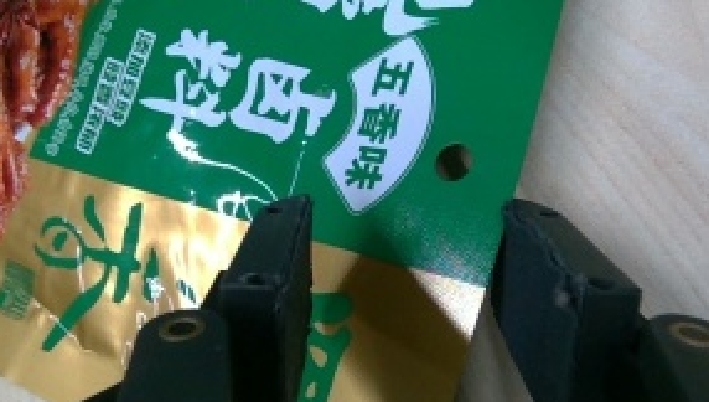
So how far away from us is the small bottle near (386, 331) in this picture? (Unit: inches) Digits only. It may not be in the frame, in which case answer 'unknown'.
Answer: unknown
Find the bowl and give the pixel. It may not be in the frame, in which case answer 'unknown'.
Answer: unknown
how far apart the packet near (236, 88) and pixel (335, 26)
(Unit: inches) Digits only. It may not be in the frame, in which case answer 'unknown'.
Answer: 1.1
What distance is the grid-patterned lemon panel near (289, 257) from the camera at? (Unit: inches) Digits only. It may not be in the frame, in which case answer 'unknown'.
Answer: unknown
